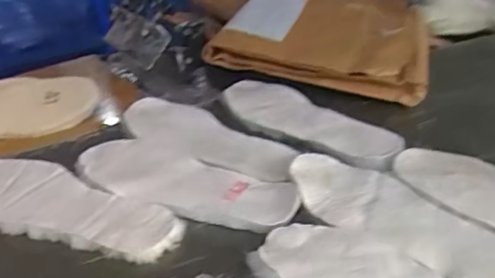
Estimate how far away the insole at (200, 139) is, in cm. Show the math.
Edges: (123, 112), (289, 175)
Actual span: about 20.6 cm
Apparent span = sqrt((289 - 123)^2 + (175 - 112)^2) = 178 px
Focal length: about 520 px
Depth = focal length * actual span / apparent span = 520 * 20.6 / 178 = 60.2 cm
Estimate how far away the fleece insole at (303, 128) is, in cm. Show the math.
Edges: (222, 92), (396, 155)
Actual span: about 22.3 cm
Apparent span = sqrt((396 - 222)^2 + (155 - 92)^2) = 185 px
Depth = focal length * actual span / apparent span = 520 * 22.3 / 185 = 62.7 cm
